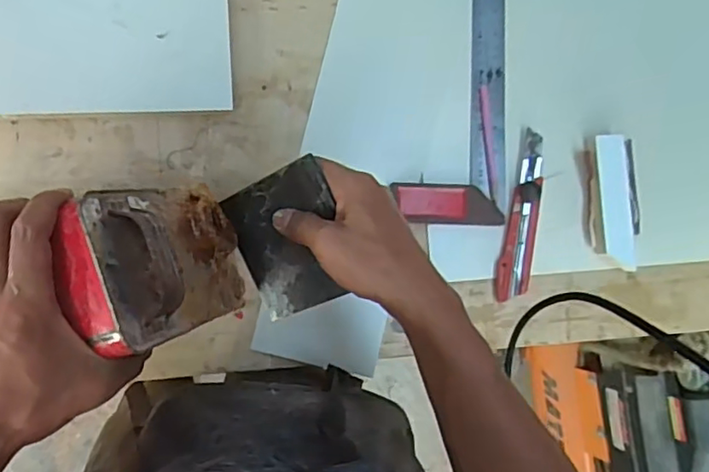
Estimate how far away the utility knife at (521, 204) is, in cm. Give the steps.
Edge pixels: (530, 127), (503, 302)
Real size across the view ≈ 18.5 cm
Size in the image = √((530 − 503)² + (302 − 127)²) = 177 px
Focal length ≈ 610 px
Distance from the camera = focal length × real size / size in the image = 610 × 18.5 / 177 = 63.8 cm
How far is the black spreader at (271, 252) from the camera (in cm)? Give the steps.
Edge pixels: (266, 175), (322, 303)
Real size across the view ≈ 10.8 cm
Size in the image = √((322 − 266)² + (303 − 175)²) = 140 px
Distance from the camera = focal length × real size / size in the image = 610 × 10.8 / 140 = 47.1 cm
